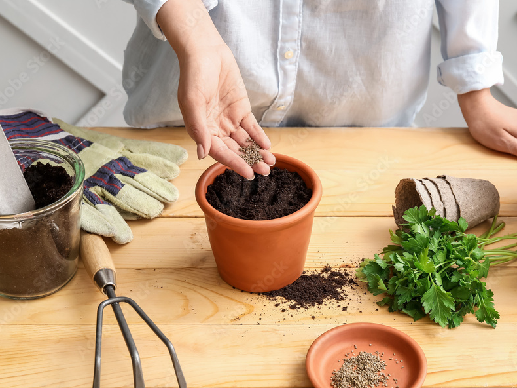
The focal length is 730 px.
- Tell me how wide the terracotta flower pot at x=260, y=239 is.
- 14.7 centimetres.
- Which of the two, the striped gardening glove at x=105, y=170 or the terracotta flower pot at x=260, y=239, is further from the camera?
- The striped gardening glove.
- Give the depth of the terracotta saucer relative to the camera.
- 76.8 centimetres.
